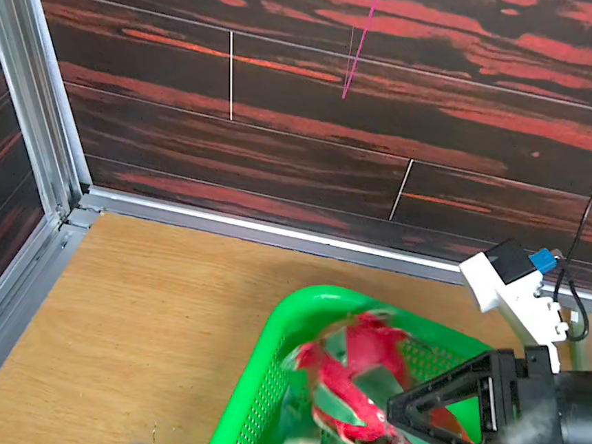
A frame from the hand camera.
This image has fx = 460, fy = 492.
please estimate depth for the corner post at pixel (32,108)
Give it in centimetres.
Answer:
Estimated at 55.4 cm.
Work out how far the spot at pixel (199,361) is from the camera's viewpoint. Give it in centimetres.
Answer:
About 51.8 cm.
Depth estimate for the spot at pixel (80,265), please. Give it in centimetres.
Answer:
Approximately 58.6 cm.
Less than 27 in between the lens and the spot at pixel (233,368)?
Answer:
Yes
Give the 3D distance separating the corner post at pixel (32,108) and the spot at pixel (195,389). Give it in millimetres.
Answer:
About 364 mm apart.
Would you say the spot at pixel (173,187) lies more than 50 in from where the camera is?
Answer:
No
